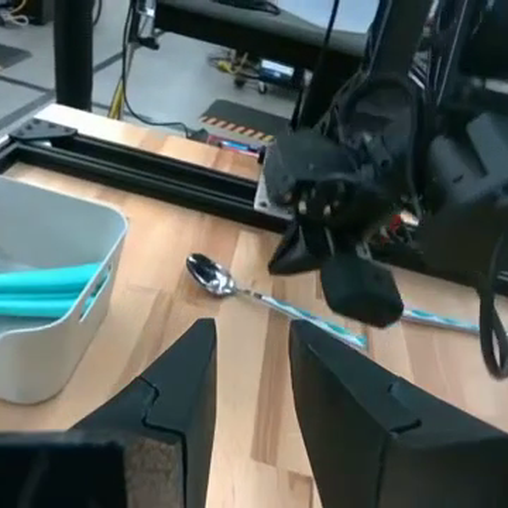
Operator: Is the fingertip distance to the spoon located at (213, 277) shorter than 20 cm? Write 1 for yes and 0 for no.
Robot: 0
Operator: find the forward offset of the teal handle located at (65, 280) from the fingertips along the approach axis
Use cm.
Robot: 22.3 cm.
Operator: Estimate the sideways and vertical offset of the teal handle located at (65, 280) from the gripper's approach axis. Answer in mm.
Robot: Left 123 mm; down 79 mm.
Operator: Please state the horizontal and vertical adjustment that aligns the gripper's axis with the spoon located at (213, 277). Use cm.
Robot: Left 1.0 cm; down 10.8 cm.
